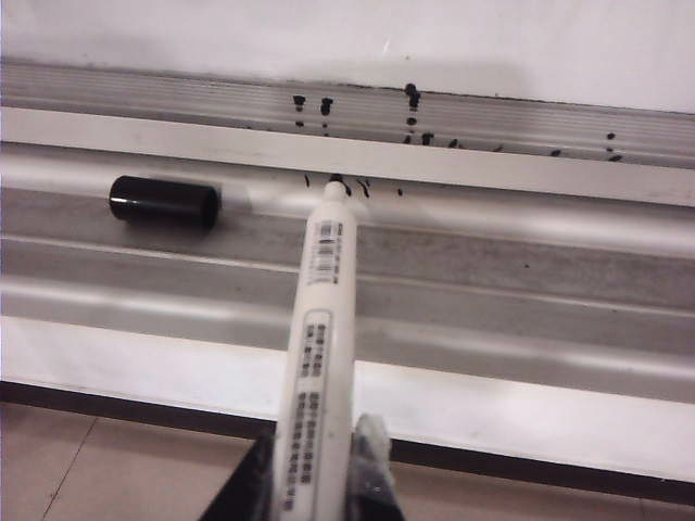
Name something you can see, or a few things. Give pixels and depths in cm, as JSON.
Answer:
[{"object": "marker", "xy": [320, 359], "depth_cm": 11.0}, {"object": "whiteboard tray", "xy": [489, 272], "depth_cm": 16.1}]

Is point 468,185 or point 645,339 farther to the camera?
point 468,185

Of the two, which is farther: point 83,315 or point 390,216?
point 390,216

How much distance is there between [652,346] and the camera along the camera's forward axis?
0.14 m

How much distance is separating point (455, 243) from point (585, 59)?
0.07m

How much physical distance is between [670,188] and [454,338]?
97 mm

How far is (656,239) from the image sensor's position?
0.17 meters

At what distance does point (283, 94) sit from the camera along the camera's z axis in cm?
16.8

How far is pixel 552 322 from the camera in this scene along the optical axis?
14.7cm

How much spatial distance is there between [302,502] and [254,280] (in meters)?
0.08

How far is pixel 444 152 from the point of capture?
6.72 inches

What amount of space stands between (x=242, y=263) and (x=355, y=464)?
0.09 meters

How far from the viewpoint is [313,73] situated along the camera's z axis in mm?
166

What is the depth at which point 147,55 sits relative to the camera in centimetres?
16.8

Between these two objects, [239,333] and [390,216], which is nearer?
[239,333]

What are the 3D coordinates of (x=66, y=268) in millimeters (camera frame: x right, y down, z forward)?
(-93, 3, 160)

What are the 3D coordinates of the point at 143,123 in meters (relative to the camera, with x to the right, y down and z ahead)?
(-0.076, -0.049, 0.180)

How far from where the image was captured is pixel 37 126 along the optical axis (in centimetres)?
18.6
